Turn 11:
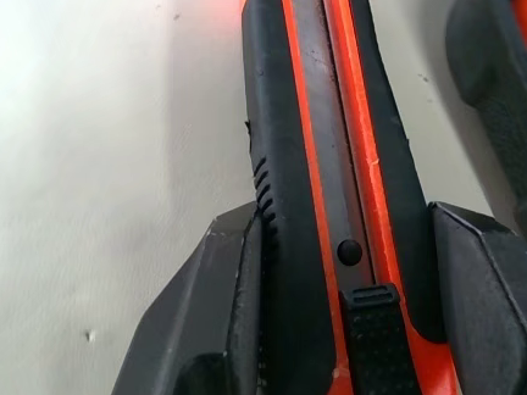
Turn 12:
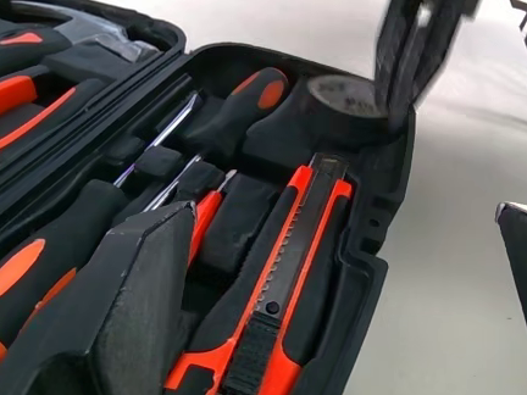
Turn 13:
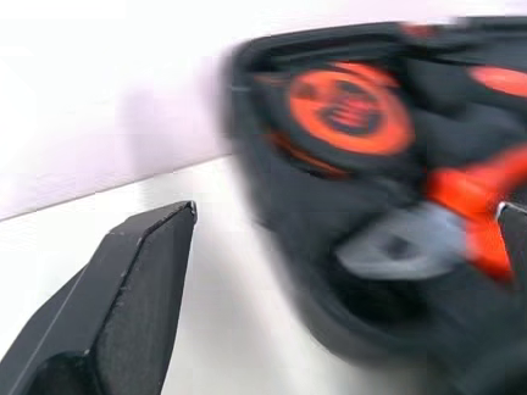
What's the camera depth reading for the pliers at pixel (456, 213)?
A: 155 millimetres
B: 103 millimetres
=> A
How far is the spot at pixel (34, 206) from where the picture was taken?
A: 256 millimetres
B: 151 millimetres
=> B
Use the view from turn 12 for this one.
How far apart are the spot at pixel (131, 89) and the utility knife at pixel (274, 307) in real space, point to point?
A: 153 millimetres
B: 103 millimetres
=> A
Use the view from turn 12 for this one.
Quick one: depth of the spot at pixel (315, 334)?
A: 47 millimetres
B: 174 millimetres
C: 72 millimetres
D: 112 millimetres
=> B
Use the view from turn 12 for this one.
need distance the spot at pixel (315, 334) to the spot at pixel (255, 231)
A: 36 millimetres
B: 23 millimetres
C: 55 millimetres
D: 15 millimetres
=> C
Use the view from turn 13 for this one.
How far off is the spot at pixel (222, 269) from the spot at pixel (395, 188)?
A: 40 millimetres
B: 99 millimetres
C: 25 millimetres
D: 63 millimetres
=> D
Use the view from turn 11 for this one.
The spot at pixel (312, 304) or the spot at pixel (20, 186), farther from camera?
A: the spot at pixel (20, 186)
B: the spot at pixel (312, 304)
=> A
